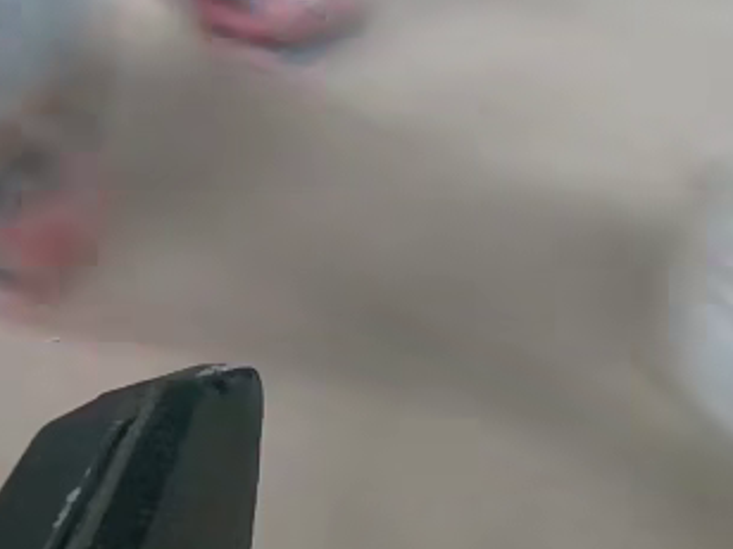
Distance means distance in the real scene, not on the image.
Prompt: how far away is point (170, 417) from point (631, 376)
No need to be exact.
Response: around 15 cm

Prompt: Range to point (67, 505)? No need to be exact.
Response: around 7 cm

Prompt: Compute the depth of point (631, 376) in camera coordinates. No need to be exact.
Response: around 21 cm

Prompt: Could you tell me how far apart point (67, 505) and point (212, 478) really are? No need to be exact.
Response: around 2 cm

